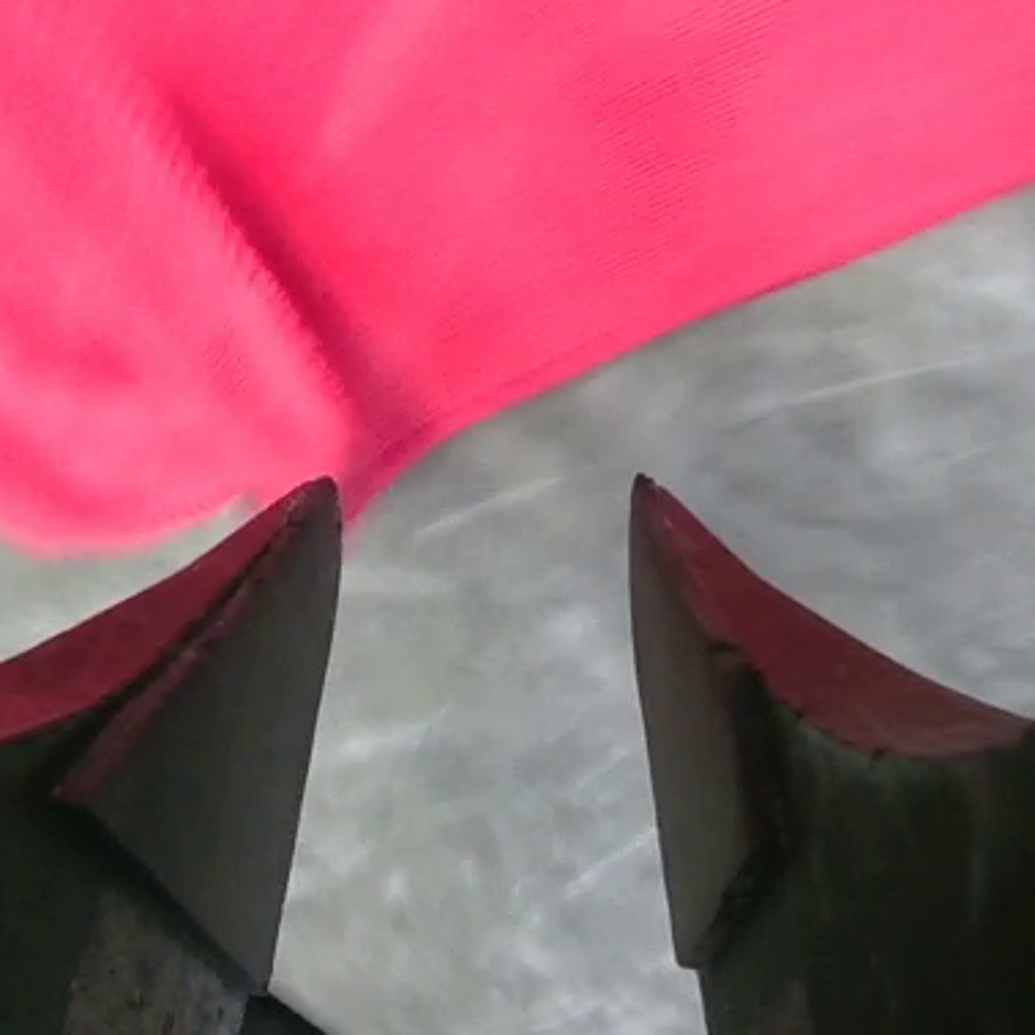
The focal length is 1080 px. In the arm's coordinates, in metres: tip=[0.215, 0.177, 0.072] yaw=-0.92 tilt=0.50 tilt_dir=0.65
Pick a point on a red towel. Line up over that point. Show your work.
Red towel: pixel (525, 53)
Where the gripper would land: (495, 344)
Error right in the picture ~ 0.007 m
Error up in the picture ~ 0.055 m
Picture right, in the arm's axes = (cos(yaw), sin(yaw)) = (cos(-0.92), sin(-0.92)) = (0.606, -0.796)
Picture up, in the arm's axes = (-sin(yaw), cos(yaw)) = (0.796, 0.606)
Move = error right * picture right + error up * picture up = 0.007 * (0.606, -0.796) + 0.055 * (0.796, 0.606) = (0.048, 0.028) m
Goal = tip + move = (0.215, 0.177) + (0.048, 0.028) = (0.263, 0.205) m
Distance to move = sqrt(0.048**2 + 0.028**2) = 0.056 m
Lined up before moving (within 0.02 m)? 0.056 >= 0.02, so no
